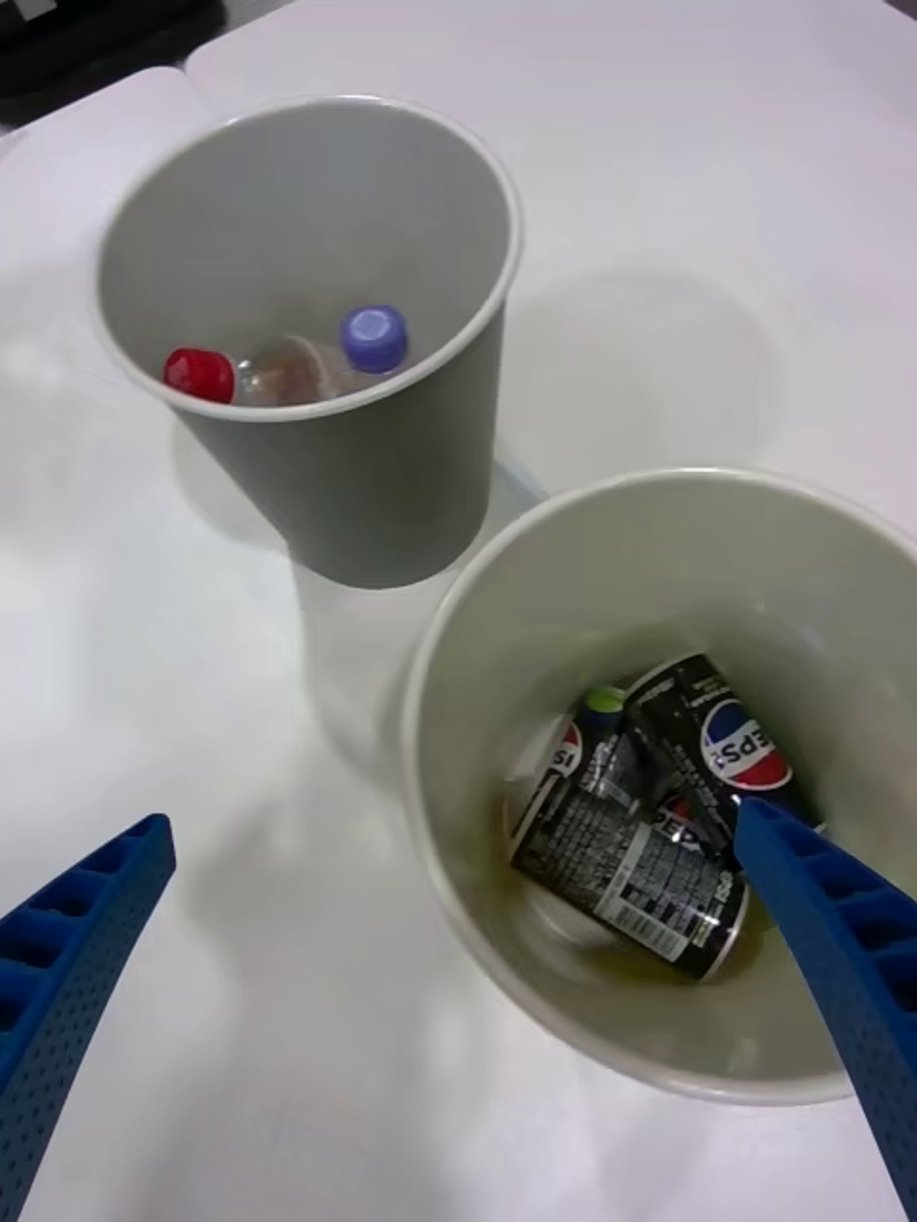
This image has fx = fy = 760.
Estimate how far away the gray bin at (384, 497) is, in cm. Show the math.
Actual size ≈ 23.6 cm
Edges: (199, 140), (490, 469)
Size in the image = √((490 − 199)² + (469 − 140)²) = 439 px
Depth = focal length × actual size / size in the image = 760 × 23.6 / 439 = 40.9 cm
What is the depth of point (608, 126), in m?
0.691
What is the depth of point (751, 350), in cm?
58.1
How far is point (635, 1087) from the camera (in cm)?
40.4
